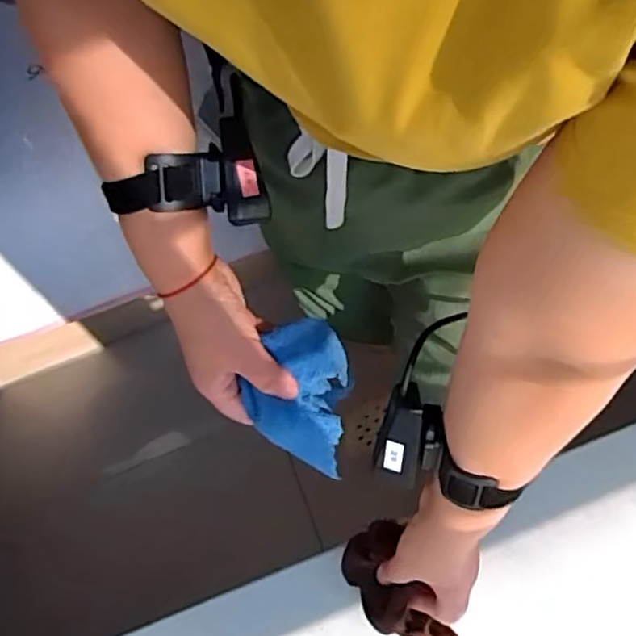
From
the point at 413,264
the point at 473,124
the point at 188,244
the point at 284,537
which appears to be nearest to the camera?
the point at 473,124

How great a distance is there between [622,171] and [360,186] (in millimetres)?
249

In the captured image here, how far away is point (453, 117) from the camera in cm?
21.2

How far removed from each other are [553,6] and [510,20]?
0.02 metres

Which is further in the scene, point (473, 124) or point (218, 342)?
point (218, 342)

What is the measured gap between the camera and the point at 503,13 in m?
0.18

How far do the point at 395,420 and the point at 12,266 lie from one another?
728 mm

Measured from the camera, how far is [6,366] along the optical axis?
4.227 feet

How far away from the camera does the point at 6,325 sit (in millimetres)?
1000

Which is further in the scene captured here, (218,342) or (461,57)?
(218,342)

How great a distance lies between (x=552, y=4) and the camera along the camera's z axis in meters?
0.16

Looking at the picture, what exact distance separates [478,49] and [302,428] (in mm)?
333

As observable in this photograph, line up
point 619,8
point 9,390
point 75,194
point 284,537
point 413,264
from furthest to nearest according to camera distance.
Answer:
1. point 9,390
2. point 284,537
3. point 75,194
4. point 413,264
5. point 619,8

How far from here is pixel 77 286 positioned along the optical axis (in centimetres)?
96.4

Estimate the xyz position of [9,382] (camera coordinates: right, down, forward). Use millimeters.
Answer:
(-646, 136, 1351)

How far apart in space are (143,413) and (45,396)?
216 millimetres

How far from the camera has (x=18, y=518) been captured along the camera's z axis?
4.440 ft

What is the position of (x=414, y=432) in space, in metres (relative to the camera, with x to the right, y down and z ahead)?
(0.064, 0.076, 0.429)

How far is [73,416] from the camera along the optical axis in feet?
4.72

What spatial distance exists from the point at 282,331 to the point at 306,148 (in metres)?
0.13

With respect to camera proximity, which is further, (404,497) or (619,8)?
(404,497)

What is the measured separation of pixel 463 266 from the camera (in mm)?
517

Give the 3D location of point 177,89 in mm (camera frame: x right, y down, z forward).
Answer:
(-87, -141, 397)
